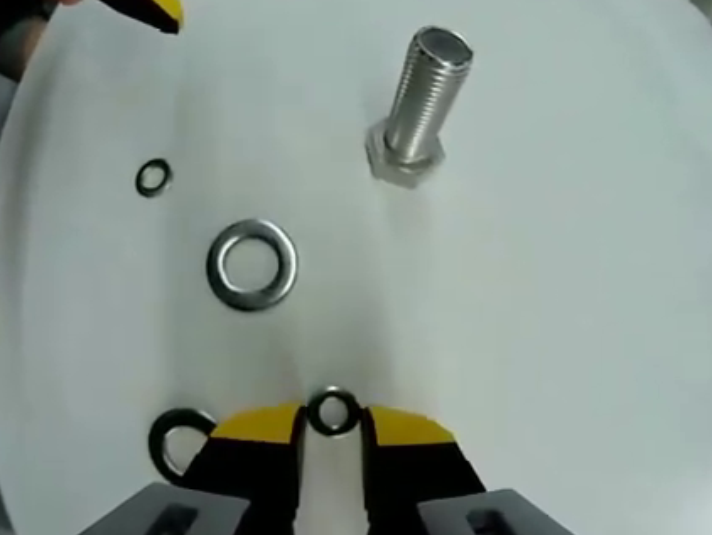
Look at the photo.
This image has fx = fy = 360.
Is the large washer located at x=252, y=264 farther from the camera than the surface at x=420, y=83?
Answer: Yep
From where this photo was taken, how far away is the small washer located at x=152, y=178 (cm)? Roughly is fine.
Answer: 14 centimetres
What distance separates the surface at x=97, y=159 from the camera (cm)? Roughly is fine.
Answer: 14 centimetres
